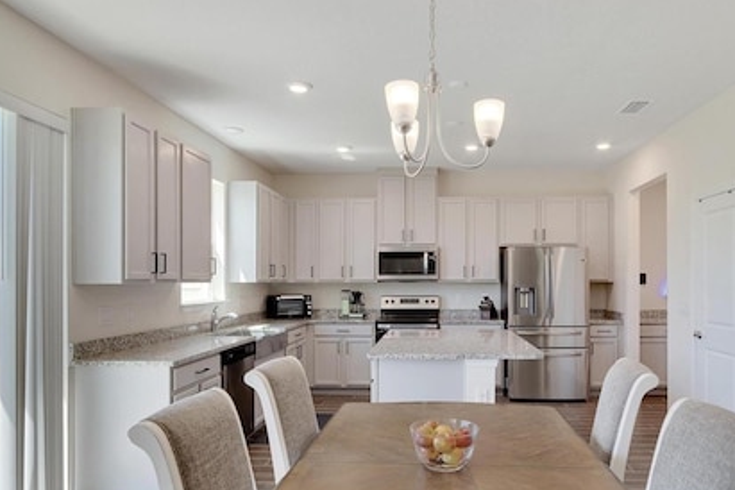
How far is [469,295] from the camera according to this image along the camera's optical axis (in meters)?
6.14

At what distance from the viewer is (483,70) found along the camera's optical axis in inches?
129

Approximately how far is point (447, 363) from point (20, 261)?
2.26 m

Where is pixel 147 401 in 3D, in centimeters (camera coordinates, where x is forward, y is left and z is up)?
(299, 121, -88)

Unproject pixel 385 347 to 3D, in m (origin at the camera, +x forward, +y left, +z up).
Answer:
(2.94, -0.11, -0.59)

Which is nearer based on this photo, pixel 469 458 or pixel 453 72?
pixel 469 458

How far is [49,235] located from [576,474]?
2.85 meters

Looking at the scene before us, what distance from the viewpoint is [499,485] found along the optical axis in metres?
1.27

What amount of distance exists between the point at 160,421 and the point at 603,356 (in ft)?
17.3

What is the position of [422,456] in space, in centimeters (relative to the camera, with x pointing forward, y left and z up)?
(139, -16, -59)

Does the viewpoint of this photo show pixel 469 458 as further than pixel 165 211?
No

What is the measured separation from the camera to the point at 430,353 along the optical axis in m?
2.67

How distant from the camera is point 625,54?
298cm

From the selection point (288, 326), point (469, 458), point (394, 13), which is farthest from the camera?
point (288, 326)

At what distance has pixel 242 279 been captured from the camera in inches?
205

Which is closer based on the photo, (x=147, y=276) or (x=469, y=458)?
(x=469, y=458)

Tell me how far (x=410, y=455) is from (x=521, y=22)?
2213 mm

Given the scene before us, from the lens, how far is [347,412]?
2.07 meters

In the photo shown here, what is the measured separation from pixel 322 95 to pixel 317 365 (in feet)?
10.3

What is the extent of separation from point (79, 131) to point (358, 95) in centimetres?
172

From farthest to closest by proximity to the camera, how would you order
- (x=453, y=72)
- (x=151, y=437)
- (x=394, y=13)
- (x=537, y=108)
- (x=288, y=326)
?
(x=288, y=326) > (x=537, y=108) > (x=453, y=72) > (x=394, y=13) > (x=151, y=437)

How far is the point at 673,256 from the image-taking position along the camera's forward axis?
4.12m

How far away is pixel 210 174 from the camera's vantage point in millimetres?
4198
